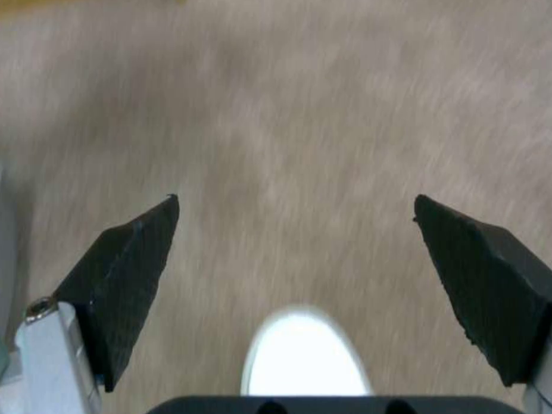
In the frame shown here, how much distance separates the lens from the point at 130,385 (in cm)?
29.8

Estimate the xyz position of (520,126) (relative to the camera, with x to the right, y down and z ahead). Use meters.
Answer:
(0.349, -0.086, 0.413)

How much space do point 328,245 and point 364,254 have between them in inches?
1.69

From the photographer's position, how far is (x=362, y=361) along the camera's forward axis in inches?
11.50

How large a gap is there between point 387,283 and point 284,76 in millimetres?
319

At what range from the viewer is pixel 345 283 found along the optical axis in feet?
1.091

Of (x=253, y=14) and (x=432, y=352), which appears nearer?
(x=432, y=352)

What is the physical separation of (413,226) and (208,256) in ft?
0.830

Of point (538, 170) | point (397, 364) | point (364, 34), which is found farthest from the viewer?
point (364, 34)

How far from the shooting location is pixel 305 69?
515 mm

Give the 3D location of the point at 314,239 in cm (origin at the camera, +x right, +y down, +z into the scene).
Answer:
(4.8, 3.0, 36.1)

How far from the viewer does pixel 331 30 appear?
56.2 cm

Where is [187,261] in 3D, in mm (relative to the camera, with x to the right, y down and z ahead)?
(-106, 50, 349)

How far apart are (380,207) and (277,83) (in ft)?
0.807

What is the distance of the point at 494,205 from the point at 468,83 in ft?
0.600

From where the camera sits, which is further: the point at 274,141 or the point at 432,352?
the point at 274,141

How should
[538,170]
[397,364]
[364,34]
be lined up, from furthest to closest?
1. [364,34]
2. [538,170]
3. [397,364]

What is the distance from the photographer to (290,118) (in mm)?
463

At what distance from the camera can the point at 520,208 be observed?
0.355 meters

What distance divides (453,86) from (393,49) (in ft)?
0.374

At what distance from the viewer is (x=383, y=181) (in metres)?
0.393

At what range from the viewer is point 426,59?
0.499 m

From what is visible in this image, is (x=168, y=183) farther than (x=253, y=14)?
No
